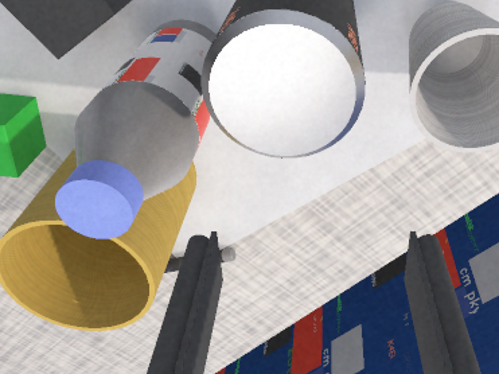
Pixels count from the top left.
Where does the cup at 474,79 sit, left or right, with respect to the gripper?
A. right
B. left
A
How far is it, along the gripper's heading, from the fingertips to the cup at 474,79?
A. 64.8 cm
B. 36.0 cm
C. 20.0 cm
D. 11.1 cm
C
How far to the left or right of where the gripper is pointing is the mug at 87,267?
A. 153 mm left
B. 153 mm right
A
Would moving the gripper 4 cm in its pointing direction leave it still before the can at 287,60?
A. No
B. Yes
B
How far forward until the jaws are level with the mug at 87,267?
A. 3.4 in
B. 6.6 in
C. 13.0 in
B
